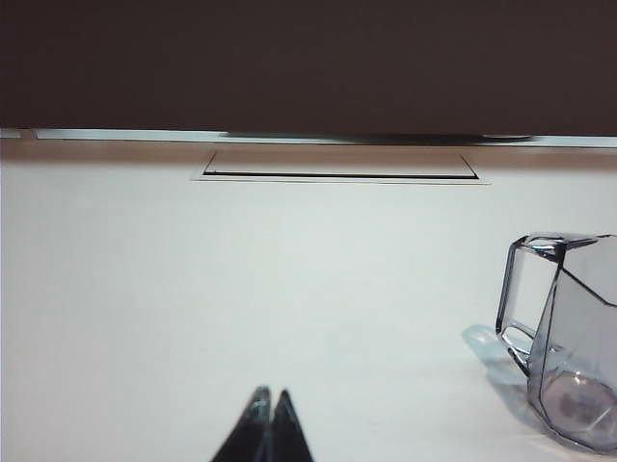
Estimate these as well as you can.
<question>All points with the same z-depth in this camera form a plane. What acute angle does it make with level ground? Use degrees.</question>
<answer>60 deg</answer>
